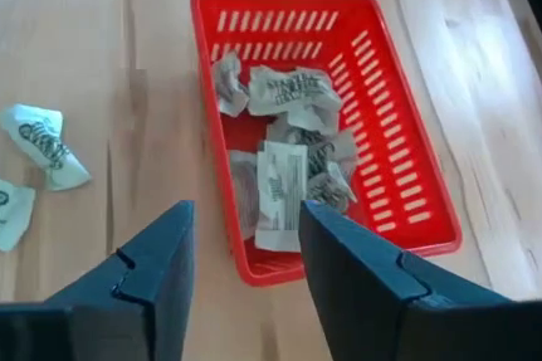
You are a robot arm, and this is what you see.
jaw alignment to the red basket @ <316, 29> = 5 cm right and 4 cm up
the pale packet @ <32, 123> L/R of the gripper = left
axial distance tip to the pale packet @ <32, 123> = 11 cm
the red basket along-axis distance ahead of gripper = 17 cm
